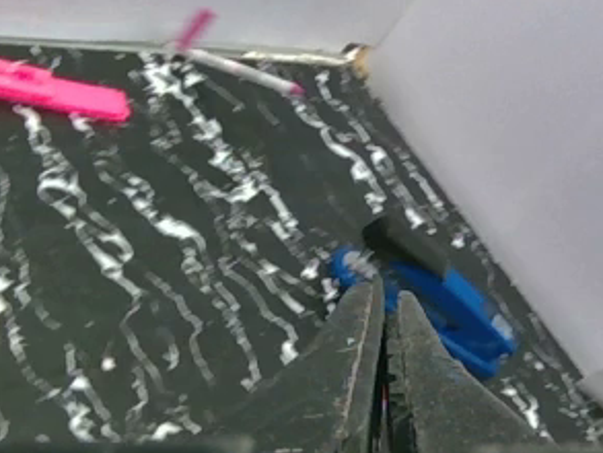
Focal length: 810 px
depth from camera for the spot at (548, 42)
Roughly is fine. Don't use digits.
=> seventy-four centimetres
What's the distance to the spot at (307, 60) from the camera position? Roughly is fine. Don't use digits.
=> seventy-nine centimetres
Out of the spot at (562, 192) and the spot at (157, 161), which one is the farther away?
=> the spot at (562, 192)
200 centimetres — is the spot at (577, 196) closer than that to the camera? Return a boolean.
=> true
Distance from the spot at (13, 155) to the spot at (64, 396)? Roughly is fine. Don't use digits.
=> seventeen centimetres
